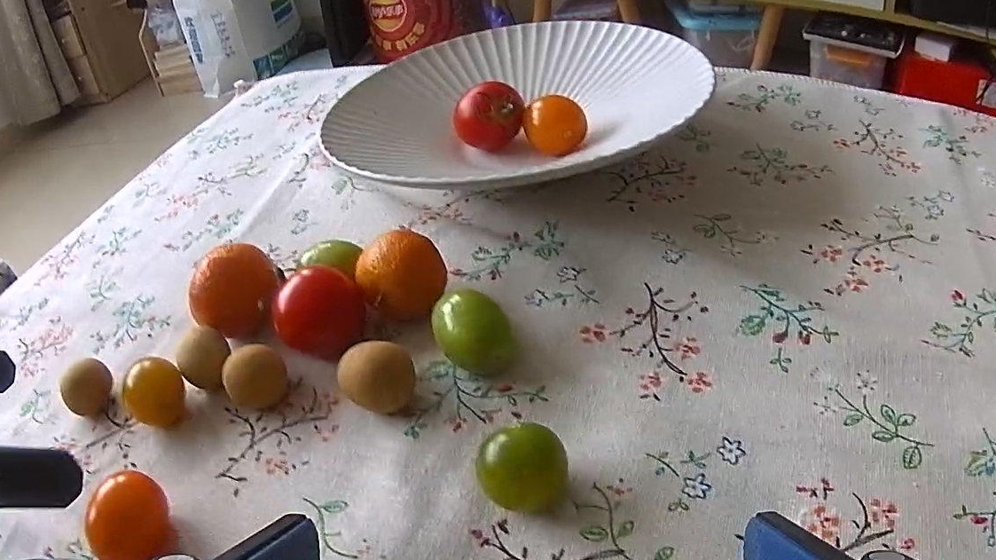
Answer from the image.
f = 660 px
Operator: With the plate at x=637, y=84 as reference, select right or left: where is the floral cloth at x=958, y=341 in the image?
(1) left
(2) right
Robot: (2) right
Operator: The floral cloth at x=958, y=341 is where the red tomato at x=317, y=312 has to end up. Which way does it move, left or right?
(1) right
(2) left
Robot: (1) right
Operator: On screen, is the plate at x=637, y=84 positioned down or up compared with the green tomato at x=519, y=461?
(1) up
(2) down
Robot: (1) up
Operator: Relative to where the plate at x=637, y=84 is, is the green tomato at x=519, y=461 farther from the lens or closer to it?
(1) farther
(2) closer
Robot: (2) closer
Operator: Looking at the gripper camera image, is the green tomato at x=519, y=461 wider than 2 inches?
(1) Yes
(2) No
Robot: (2) No
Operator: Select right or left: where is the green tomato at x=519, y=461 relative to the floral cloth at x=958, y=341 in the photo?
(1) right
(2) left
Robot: (2) left
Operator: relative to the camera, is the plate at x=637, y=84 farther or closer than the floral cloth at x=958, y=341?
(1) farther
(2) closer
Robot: (1) farther
